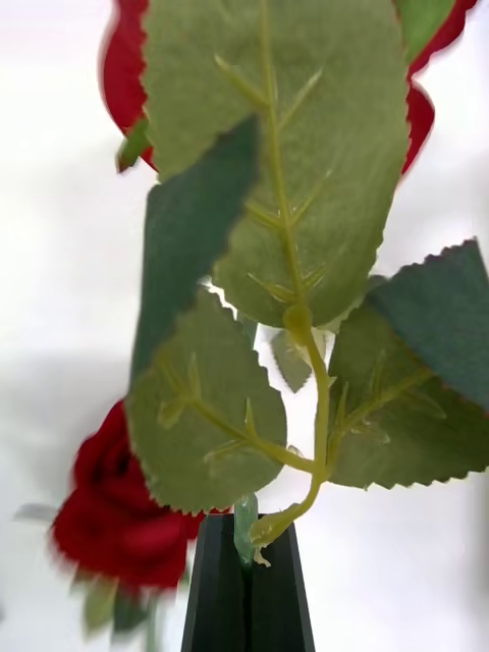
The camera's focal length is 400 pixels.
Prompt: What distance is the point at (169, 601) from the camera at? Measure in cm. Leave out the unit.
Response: 27

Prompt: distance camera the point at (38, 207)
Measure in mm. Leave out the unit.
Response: 202

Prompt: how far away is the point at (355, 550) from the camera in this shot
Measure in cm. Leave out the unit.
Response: 27

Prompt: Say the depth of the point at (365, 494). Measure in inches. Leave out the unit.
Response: 10

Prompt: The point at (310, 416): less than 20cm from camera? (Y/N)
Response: N

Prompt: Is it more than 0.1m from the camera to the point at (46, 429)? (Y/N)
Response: Y

